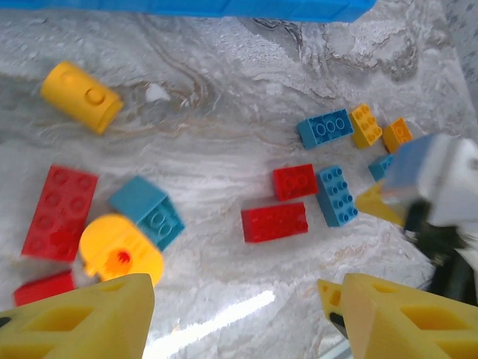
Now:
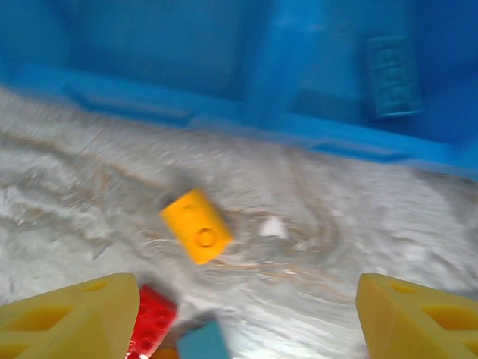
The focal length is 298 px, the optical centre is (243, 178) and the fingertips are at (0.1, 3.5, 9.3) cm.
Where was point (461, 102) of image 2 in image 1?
out of view
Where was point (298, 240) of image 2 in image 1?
[181, 99]
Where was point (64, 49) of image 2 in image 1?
out of view
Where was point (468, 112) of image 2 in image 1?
out of view
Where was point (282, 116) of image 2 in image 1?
out of view
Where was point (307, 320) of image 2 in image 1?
[214, 159]
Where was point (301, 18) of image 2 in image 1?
out of view
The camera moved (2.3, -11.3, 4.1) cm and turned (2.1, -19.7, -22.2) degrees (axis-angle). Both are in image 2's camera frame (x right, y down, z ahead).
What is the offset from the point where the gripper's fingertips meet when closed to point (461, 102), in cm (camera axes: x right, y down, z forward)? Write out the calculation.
Match in image 1: out of view, so can't triangulate
Depth by eye ≈ 20.5 cm
Right of the camera ≈ 15.3 cm
Down from the camera ≈ -5.3 cm
From the fingertips = (right, down, depth) - fingertips = (15.3, -5.3, 20.5) - (0.1, 3.5, 9.3) = (15.2, -8.8, 11.2) cm
Between the fingers? no
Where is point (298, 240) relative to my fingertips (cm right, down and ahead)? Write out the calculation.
Match in image 1: (181, 99)
Lens distortion: small
Corrected for the turn = (181, 99) rotated by (-2.1, 19.7, 22.2) degrees = (314, 112)
Disparity in y = 112 - 240 = -128 px
Pixels from centre = 112 - 178 = -66 px
Depth = (focal length · move down - pixels from centre · move ahead) / disparity = (298 · (-11.3) - (-66) · 4.1) / (-128) = (-3367.4 - (-270.6)) / (-128) = -3096.8 / (-128) = 24.2 cm
Right of the camera = (x - centre x) · depth / focal length = (298 - 243) · 24.2 / 298 = 4.5 cm
Down from the camera = (y - centre y) · depth / focal length = (240 - 178) · 24.2 / 298 = 5.0 cm
From the fingertips = (right, down, depth) - fingertips = (4.5, 5.0, 24.2) - (0.1, 3.5, 9.3) = (4.4, 1.5, 14.9) cm
Between the fingers? no
